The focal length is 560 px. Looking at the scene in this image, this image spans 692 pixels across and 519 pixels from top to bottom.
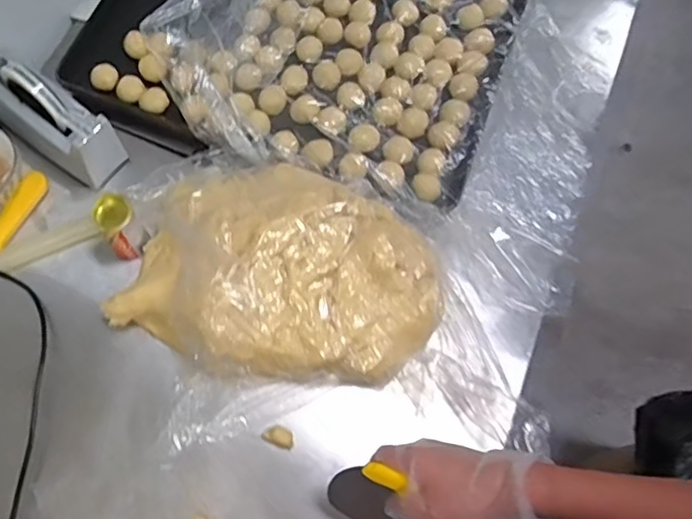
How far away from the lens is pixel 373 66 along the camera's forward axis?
84.1cm

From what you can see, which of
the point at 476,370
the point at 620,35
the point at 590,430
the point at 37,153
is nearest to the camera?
the point at 476,370

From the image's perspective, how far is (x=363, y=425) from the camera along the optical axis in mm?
681

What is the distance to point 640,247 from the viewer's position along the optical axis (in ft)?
5.922

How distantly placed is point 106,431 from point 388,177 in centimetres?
48.5

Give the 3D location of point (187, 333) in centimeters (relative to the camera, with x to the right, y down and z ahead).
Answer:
(-19.0, 8.8, 64.4)

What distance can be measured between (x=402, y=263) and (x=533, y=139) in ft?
1.053

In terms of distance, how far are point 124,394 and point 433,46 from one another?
667 mm

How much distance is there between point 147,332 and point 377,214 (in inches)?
12.78

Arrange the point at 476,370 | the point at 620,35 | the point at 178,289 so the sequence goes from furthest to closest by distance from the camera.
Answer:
the point at 620,35 → the point at 476,370 → the point at 178,289

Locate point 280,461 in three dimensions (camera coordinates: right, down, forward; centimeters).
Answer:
(-8.1, 24.2, 65.9)

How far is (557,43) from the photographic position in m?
0.932

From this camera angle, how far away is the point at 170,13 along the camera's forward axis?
70.6 cm

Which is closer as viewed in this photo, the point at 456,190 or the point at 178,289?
the point at 178,289

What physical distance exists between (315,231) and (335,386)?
19.3 centimetres

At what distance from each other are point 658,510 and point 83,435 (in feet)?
1.957

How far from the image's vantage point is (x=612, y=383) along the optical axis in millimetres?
1598

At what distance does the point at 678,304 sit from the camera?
1.684 meters

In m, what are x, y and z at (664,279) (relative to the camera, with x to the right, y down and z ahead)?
(0.879, 0.060, 1.703)

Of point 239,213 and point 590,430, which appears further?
point 590,430

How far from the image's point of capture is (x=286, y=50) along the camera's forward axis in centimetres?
84.4

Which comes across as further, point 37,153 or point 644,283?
point 644,283

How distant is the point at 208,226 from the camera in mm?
666
